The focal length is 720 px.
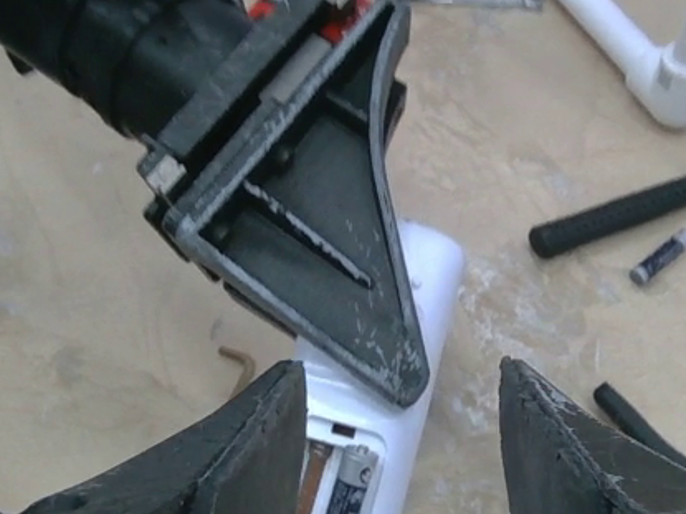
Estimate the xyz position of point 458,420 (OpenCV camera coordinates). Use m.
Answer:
(0.056, 0.078, 0.341)

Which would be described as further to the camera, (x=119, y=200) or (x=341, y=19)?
(x=119, y=200)

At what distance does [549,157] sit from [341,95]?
23.9cm

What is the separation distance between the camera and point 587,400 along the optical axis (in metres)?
0.34

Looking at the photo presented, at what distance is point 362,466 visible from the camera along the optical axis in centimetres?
21.0

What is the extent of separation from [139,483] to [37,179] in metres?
0.42

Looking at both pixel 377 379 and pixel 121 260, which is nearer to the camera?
pixel 377 379

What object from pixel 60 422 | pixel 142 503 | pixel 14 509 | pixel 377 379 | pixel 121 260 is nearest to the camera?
pixel 142 503

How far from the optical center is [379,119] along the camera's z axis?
0.22 m

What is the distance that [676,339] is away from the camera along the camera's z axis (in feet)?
1.15

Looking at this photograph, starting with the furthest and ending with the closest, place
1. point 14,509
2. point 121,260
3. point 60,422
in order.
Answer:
point 121,260 > point 60,422 > point 14,509

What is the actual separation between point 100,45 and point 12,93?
0.32m

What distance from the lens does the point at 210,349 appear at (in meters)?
0.38

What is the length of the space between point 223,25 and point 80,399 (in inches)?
8.74

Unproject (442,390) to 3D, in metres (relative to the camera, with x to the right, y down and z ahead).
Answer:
(0.049, 0.066, 0.350)

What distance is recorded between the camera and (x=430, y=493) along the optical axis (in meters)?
0.32

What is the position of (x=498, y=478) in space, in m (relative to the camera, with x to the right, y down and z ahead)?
(0.071, 0.101, 0.324)

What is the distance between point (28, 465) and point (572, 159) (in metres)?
0.34

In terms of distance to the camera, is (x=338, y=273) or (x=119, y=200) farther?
(x=119, y=200)

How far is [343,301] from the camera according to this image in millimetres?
212

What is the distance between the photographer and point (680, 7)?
488 mm

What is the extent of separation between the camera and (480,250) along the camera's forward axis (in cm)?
39.4

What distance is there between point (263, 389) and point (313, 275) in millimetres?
95
